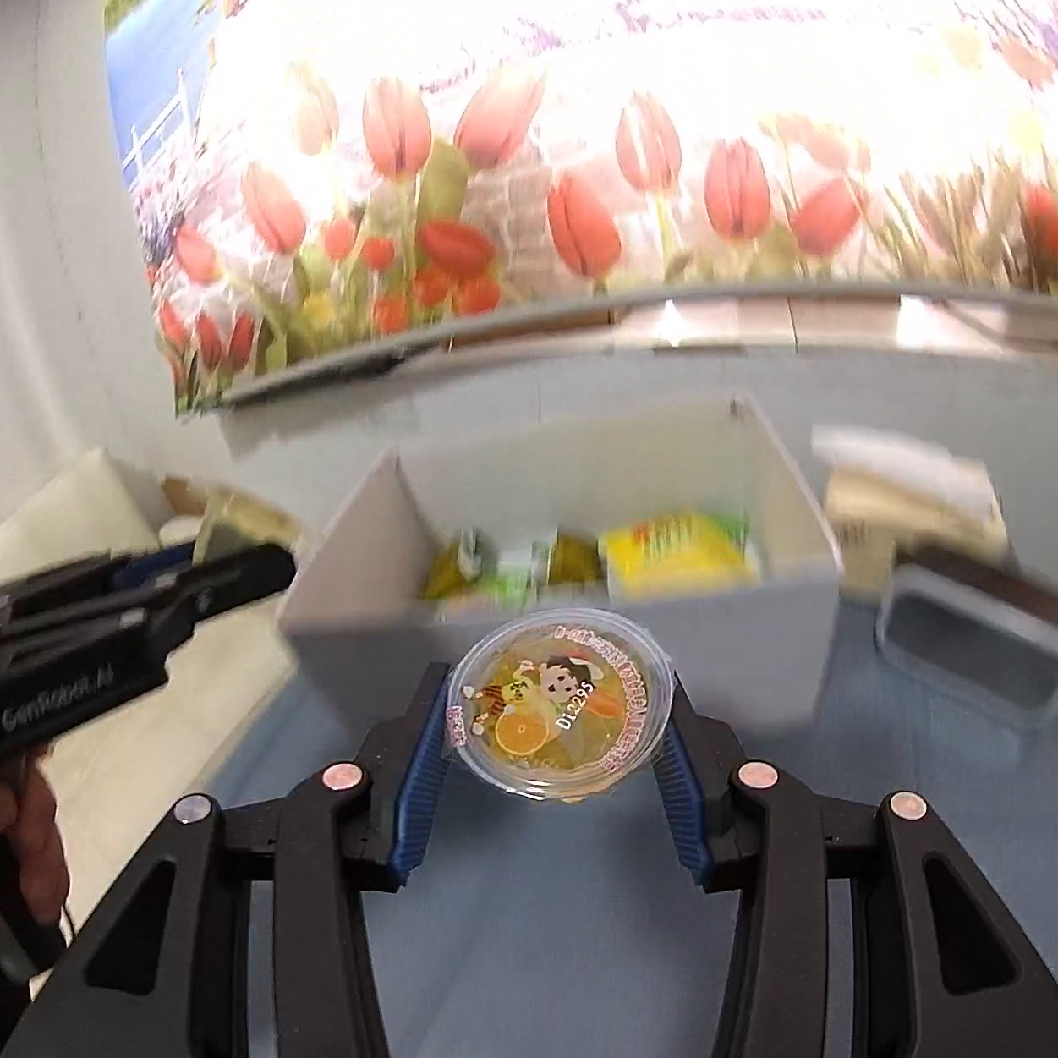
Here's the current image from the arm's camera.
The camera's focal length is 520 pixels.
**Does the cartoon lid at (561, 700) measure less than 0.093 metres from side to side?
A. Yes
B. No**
A

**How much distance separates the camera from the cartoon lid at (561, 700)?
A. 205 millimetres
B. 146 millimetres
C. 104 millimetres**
C

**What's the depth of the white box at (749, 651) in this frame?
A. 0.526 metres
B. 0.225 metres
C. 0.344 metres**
B

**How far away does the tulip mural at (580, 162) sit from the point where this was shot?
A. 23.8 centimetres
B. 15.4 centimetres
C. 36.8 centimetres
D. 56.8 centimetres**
C

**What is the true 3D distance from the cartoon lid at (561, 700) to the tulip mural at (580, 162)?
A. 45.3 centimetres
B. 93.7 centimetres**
A

